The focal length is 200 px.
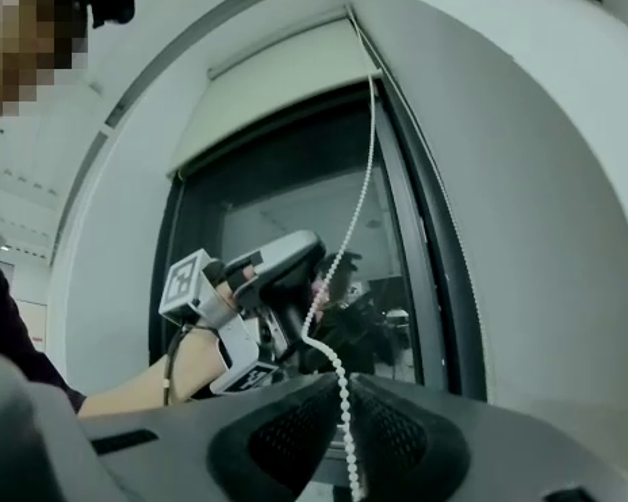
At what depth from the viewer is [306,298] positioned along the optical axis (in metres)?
0.233

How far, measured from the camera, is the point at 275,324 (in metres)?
0.210

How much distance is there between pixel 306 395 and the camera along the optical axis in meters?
0.076

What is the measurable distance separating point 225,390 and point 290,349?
0.076m

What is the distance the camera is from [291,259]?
0.681 feet

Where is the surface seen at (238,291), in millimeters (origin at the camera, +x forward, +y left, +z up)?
(199, 76, -40)

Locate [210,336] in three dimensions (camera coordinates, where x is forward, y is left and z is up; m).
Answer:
(0.193, 0.110, -0.087)

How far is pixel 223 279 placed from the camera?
210 mm

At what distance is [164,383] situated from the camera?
182mm

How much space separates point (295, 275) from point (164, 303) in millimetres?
161

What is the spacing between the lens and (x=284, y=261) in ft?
0.676

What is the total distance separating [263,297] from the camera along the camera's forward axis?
214mm

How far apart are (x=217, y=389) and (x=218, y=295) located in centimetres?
8.8

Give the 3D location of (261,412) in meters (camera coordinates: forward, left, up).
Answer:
(0.058, 0.019, -0.055)

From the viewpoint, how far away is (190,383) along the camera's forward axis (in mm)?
179

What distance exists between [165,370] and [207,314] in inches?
4.06
